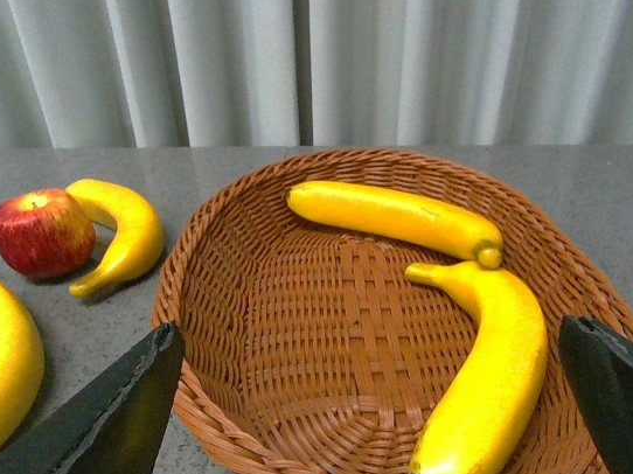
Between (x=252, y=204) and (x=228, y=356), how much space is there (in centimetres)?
14.4

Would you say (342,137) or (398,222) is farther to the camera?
(342,137)

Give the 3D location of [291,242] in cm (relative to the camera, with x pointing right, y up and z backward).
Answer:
(-2.1, -0.4, -40.0)

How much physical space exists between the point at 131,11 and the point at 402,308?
1.619ft

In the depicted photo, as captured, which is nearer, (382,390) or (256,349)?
(382,390)

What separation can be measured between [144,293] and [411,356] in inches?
8.21

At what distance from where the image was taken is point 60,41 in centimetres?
58.6

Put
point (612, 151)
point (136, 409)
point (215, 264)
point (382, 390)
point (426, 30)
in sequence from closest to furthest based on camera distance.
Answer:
point (136, 409) < point (382, 390) < point (215, 264) < point (426, 30) < point (612, 151)

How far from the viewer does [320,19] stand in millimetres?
558

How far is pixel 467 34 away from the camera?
595 mm

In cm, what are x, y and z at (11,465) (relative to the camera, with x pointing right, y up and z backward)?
(-4.0, -3.0, -6.2)

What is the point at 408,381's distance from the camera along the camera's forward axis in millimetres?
274

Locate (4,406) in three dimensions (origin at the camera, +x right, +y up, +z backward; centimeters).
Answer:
(-16.2, -8.8, -24.1)

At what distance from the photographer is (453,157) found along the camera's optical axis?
1.990 ft

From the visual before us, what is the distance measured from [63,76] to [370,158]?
0.45 meters

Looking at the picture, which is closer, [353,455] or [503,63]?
[353,455]

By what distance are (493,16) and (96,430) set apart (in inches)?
25.09

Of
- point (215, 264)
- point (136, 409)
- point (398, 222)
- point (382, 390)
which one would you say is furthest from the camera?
point (398, 222)

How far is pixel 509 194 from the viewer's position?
1.171 ft

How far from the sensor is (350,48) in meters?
0.59

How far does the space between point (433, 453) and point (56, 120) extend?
2.108 feet

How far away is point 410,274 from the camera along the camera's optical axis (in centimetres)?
34.6

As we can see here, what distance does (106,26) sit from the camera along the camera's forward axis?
1.935 feet
